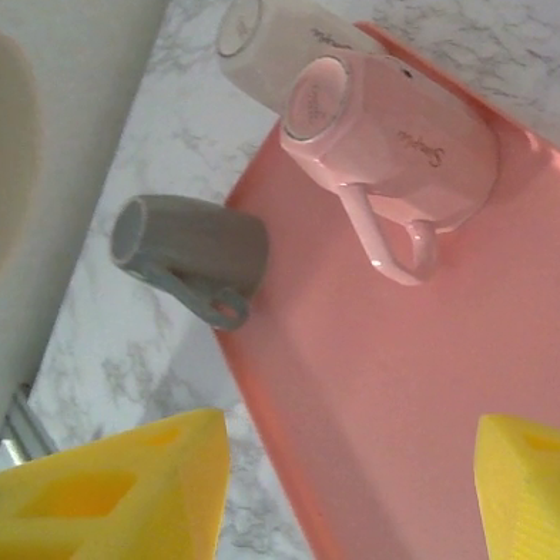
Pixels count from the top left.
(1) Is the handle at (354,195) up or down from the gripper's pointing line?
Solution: Down.
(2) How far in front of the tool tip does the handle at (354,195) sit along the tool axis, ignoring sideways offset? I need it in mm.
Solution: Approx. 200 mm.
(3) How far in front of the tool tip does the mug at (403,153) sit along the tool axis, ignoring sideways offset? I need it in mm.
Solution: Approx. 203 mm.
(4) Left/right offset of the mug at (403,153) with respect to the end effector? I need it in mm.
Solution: Right by 25 mm.
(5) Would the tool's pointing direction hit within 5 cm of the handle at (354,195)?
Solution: Yes.
